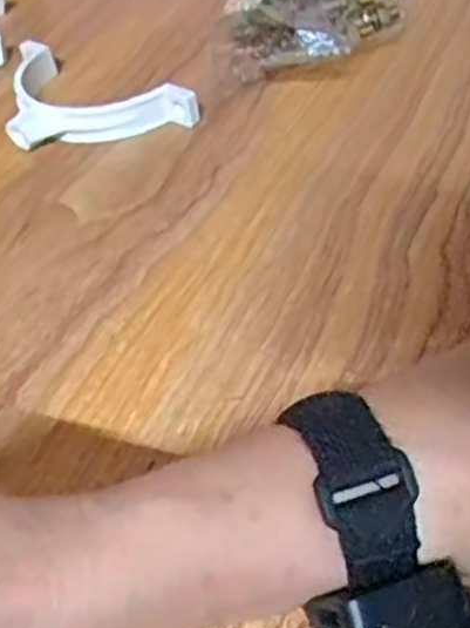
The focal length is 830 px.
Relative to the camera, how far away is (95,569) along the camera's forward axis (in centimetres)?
20.6

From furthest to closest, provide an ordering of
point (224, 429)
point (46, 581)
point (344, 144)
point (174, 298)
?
point (344, 144)
point (174, 298)
point (224, 429)
point (46, 581)

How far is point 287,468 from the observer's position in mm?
231

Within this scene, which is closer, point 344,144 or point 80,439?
point 80,439

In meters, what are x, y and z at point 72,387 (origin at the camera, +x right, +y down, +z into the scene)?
(-0.068, 0.030, 0.363)

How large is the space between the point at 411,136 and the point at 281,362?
171mm

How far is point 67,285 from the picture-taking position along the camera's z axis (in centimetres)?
40.8

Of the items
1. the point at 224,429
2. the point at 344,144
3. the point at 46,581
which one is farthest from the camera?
the point at 344,144

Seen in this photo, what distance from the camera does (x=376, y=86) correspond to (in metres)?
0.493

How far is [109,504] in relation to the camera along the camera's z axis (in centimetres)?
21.9

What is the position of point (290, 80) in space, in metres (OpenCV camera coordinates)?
(0.035, -0.150, 0.519)

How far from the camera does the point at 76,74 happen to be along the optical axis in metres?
0.570

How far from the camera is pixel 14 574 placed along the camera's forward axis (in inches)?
7.85

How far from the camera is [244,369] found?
0.353 m

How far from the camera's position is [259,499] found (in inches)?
8.76

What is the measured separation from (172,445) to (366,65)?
0.294 m

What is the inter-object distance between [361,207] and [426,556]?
0.726ft

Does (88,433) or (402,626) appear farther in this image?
(88,433)

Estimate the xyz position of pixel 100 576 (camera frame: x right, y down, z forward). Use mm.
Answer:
(-31, 61, 206)

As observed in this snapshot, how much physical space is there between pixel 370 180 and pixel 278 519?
9.81 inches

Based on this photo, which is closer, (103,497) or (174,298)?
(103,497)

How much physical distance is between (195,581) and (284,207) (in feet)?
0.814

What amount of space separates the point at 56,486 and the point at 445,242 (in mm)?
203
